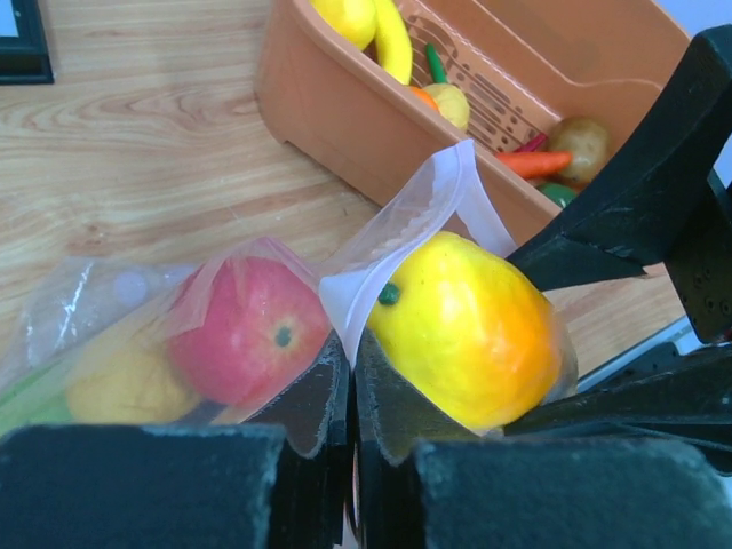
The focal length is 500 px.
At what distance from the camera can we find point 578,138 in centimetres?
50.3

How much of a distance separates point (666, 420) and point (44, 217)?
1.300ft

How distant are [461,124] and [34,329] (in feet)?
1.240

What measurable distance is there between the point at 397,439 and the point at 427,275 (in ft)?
0.258

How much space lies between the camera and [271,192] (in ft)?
1.422

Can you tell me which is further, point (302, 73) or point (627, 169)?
point (302, 73)

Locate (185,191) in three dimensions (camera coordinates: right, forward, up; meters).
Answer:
(-0.148, 0.403, 0.068)

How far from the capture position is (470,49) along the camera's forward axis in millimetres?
547

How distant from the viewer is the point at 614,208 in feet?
0.552

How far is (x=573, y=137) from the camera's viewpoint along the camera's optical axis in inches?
19.88

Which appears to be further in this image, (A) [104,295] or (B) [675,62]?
(B) [675,62]

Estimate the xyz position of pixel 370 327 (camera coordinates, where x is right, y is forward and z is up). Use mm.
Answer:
(1, 148, -16)

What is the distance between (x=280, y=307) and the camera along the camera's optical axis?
9.40 inches

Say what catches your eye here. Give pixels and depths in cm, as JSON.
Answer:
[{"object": "orange tub", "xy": [344, 114], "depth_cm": 34.7}, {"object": "zip-top bag", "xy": [414, 211], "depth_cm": 17.9}, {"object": "red apple", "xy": [247, 326], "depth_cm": 23.5}, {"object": "wooden table", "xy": [36, 206], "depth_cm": 35.5}]

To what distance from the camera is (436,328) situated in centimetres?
14.2

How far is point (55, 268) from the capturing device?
0.351 meters

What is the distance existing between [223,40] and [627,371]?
0.537 meters

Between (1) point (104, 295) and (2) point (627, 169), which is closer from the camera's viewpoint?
(2) point (627, 169)
